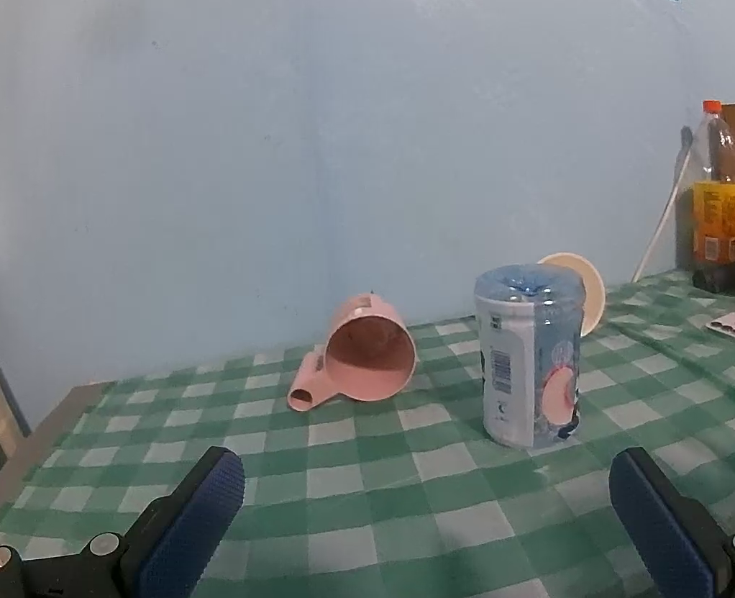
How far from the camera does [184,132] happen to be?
439 millimetres

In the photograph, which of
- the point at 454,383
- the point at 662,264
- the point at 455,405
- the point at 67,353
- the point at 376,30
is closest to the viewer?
the point at 455,405

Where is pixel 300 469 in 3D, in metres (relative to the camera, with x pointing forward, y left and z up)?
(0.276, 0.046, -0.112)

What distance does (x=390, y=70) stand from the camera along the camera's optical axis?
451 millimetres

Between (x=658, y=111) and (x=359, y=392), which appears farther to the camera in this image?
(x=658, y=111)

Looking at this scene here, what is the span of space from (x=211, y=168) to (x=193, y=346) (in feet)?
0.67

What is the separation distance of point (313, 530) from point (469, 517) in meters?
0.08

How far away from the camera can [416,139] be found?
0.47 meters

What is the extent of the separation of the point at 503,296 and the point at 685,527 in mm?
187

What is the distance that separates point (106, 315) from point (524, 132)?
1.813 feet

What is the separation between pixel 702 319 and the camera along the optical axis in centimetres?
37.3

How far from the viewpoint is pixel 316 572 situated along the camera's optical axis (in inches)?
7.33

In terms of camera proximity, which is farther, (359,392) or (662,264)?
(662,264)

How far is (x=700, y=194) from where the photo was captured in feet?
1.60

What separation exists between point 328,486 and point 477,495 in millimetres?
91

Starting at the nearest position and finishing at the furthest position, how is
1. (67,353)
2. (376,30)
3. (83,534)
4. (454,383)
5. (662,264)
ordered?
(83,534), (454,383), (376,30), (67,353), (662,264)

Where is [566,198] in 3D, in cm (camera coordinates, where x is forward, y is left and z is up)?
(51.3, -25.0, 13.2)

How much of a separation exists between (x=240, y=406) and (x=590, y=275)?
35.5cm

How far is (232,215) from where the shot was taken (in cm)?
46.9

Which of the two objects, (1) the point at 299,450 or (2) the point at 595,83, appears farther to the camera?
(2) the point at 595,83

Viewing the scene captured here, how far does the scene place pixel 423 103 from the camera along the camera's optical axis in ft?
1.52

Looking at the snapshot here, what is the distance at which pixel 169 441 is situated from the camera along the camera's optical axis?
32.9 centimetres

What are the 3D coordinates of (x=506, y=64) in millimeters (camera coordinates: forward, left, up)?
(462, -159, 287)
